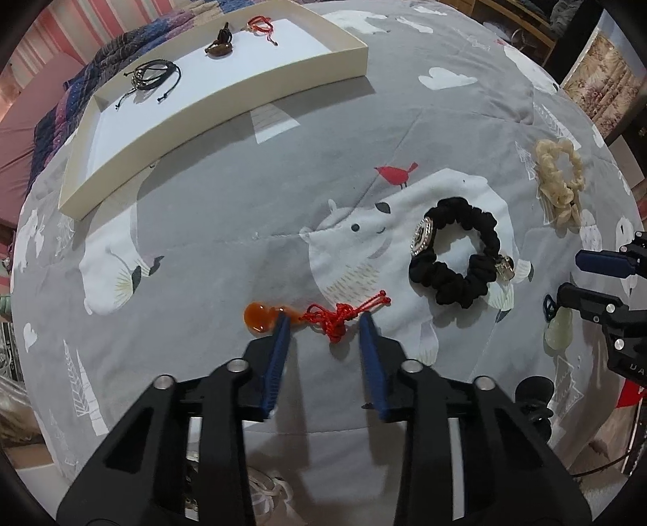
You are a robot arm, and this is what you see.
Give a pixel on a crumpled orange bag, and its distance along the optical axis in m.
There isn't a crumpled orange bag in this view.

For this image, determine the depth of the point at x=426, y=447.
0.043 metres.

